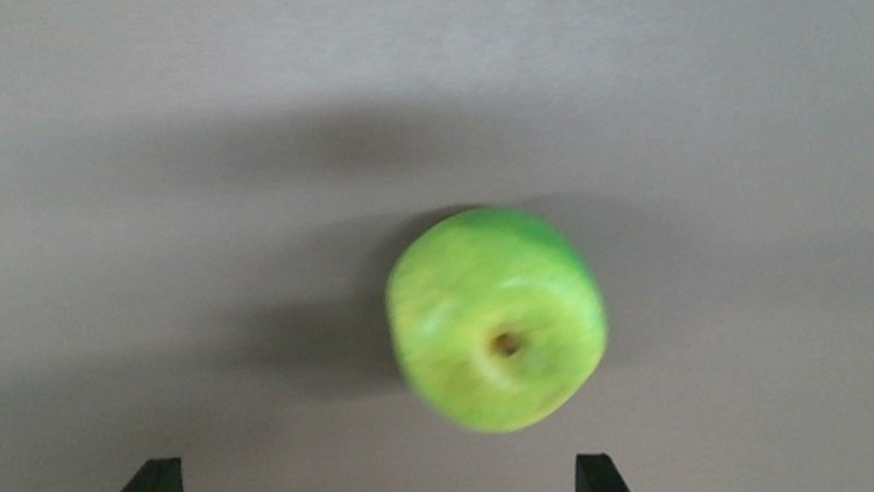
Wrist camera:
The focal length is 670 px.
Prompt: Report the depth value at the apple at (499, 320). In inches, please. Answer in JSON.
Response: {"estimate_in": 8.9}

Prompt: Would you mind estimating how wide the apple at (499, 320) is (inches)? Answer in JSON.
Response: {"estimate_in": 2.9}

